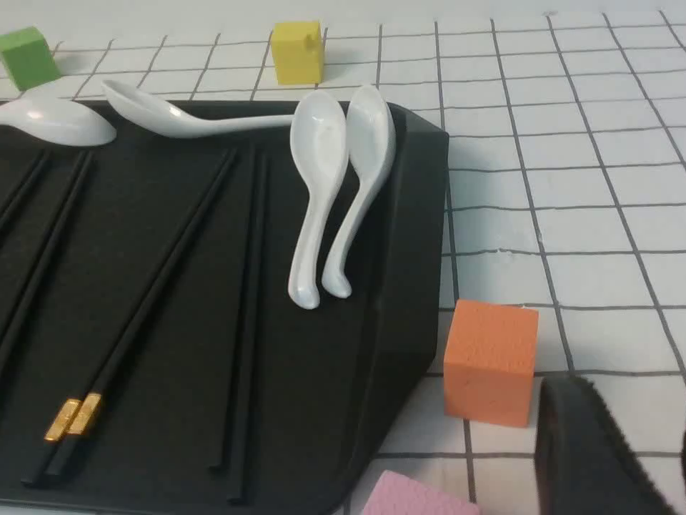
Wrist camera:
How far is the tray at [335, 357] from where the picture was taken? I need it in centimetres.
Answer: 31.3 centimetres from the camera.
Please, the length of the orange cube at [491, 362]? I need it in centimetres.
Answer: It measures roughly 5.1 centimetres.
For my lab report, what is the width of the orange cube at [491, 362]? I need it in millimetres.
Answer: My estimate is 36 millimetres.
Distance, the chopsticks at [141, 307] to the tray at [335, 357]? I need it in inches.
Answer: I'd say 4.4 inches.
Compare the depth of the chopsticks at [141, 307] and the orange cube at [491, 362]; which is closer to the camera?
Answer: the orange cube
